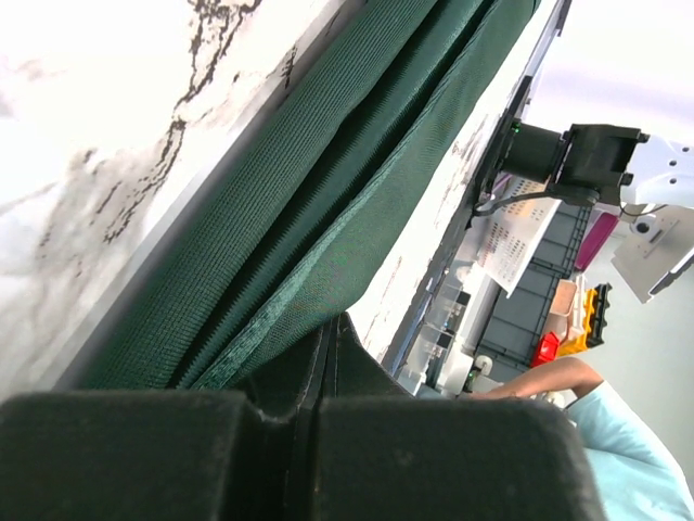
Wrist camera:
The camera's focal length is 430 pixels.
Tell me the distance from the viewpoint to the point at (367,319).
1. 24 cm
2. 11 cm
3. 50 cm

1

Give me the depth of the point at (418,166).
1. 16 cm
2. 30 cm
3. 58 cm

1

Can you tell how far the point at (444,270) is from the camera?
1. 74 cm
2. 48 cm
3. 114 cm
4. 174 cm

2

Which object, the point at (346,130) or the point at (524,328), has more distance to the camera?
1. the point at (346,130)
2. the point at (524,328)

2

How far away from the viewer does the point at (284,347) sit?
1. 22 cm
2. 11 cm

2

